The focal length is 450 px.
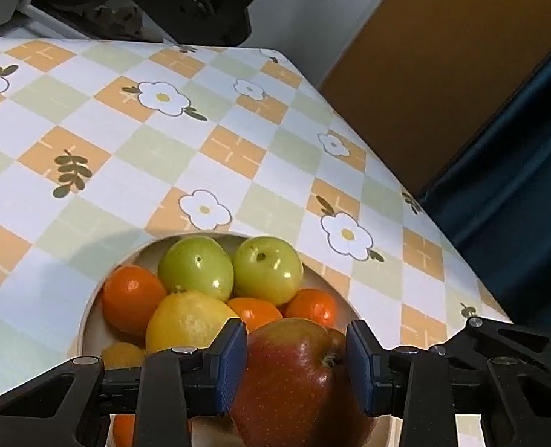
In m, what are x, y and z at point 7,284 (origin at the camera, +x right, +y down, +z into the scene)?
(-0.158, 0.035, 0.231)

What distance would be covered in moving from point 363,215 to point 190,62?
0.261m

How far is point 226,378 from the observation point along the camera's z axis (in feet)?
0.371

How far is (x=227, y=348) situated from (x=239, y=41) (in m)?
1.205

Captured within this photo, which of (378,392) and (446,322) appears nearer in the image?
(378,392)

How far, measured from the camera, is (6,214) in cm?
25.9

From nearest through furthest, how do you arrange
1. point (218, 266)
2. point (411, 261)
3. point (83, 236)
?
point (218, 266) → point (83, 236) → point (411, 261)

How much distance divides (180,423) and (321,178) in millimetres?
394

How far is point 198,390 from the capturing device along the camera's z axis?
10.0cm

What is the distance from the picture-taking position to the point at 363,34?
0.796m

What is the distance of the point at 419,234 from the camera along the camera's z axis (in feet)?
1.570

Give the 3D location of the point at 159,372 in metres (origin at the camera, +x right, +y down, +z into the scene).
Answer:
(-0.025, 0.032, 0.091)

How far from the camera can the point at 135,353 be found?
0.217 metres

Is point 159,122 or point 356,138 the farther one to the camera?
point 356,138

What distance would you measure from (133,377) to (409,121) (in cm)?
86.4

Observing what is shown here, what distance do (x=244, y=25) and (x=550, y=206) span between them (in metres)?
0.911

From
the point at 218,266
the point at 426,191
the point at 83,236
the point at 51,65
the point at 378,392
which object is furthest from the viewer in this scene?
the point at 426,191

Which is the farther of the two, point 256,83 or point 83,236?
point 256,83

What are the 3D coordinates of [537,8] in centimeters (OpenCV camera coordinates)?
(47.4, -39.5, 65.8)

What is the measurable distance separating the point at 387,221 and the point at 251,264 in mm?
230

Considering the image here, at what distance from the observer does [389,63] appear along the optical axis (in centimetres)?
81.3

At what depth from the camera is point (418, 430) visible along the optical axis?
0.225 feet

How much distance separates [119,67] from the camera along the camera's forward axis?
0.419 meters
